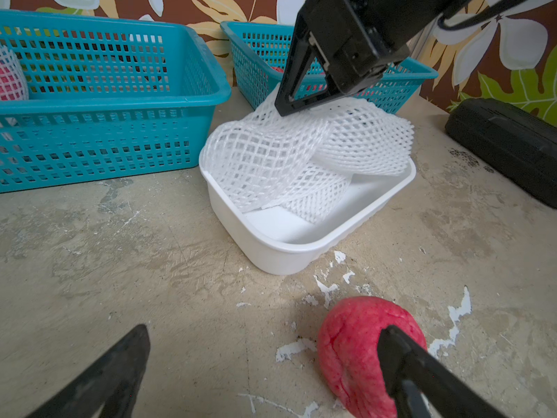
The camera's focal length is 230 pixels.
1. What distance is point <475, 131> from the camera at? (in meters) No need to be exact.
roughly 0.48 meters
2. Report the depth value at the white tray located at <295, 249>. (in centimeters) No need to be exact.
roughly 18 centimeters
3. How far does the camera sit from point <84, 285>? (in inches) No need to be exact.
roughly 8 inches
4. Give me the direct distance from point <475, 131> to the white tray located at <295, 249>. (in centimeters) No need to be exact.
roughly 51 centimeters
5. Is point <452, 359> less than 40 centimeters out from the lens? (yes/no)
yes
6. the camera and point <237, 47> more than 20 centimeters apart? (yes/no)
yes
